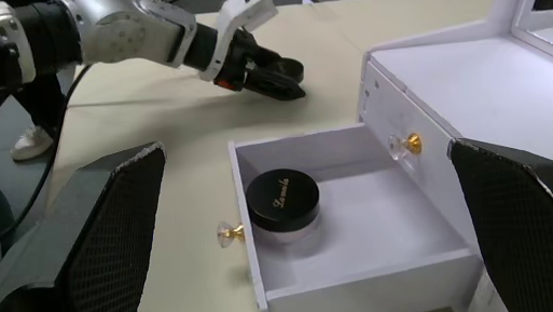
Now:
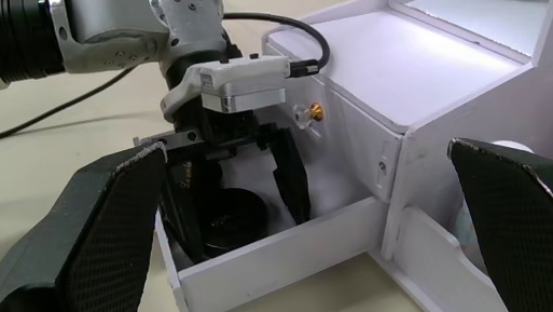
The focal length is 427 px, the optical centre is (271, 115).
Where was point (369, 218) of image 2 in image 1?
[461, 272]
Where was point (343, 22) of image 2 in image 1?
[454, 46]
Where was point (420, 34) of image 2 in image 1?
[547, 69]
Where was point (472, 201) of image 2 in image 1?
on the gripper
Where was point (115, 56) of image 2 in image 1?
moved
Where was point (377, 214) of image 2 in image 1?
[471, 269]
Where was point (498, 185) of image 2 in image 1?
on the gripper
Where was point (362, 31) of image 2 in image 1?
[477, 59]
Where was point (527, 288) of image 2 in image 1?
on the gripper
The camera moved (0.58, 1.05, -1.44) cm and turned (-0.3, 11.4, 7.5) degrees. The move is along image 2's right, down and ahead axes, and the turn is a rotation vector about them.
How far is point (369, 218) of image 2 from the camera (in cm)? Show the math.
Same point in image 1: (461, 272)
Lens distortion: small
With the camera's turn undone = (461, 272) rotated by (0.3, -11.4, -7.5) degrees = (383, 240)
Shift in y = 240 - 218 = 22 px
Pixels from centre = 240 - 115 = 125 px
Depth = (focal length * move down - pixels from centre * move ahead) / shift = (427 * 1.05 - 125 * (-1.44)) / 22 = (448.35 - (-180)) / 22 = 628.35 / 22 = 28.6 cm
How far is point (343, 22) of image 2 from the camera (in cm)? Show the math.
Same point in image 1: (454, 46)
Lens distortion: small
With the camera's turn undone = (454, 46) rotated by (0.3, -11.4, -7.5) degrees = (351, 31)
Shift in y = 31 - 22 = 9 px, too small to triangulate
Estimated depth ~ 36.3 cm
